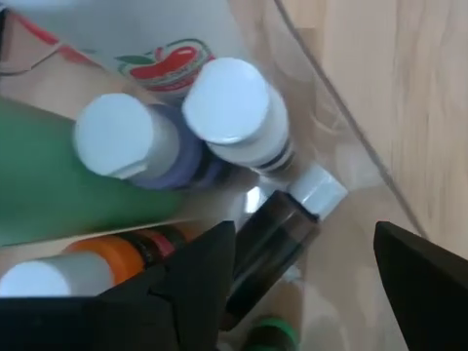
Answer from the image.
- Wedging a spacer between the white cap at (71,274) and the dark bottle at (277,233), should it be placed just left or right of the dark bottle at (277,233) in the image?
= left
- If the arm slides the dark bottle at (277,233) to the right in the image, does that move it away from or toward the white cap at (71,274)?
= away from
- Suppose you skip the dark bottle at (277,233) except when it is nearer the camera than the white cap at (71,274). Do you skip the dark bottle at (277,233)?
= yes
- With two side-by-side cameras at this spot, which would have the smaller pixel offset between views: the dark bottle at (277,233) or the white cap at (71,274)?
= the dark bottle
